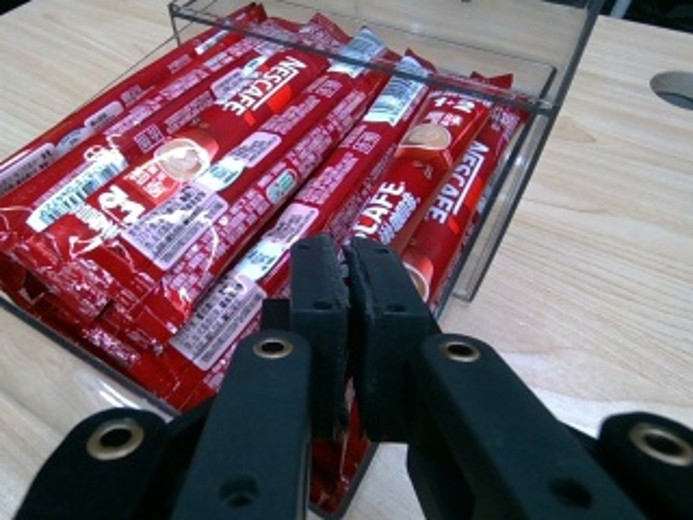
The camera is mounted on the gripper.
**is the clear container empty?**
No, it's not.

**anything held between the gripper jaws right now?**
No, the jaws look closed with nothing visible between them.

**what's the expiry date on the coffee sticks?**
Can't tell, no expiry date is readable in this photo.

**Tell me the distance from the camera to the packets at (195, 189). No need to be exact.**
About 12 cm from the camera.

